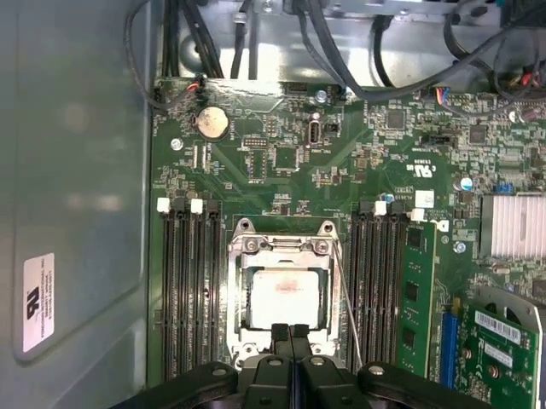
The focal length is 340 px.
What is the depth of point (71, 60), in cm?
12.8
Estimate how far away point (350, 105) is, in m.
0.227
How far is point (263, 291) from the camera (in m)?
0.219
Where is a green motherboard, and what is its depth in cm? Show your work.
Pixel: (291, 158)
Edges: (150, 233), (481, 233)
Span in pixels = 481 - 150 = 331 px
Actual span ≈ 22.6 cm
Distance = focal length · actual span / span in pixels = 340 · 22.6 / 331 = 23.2 cm
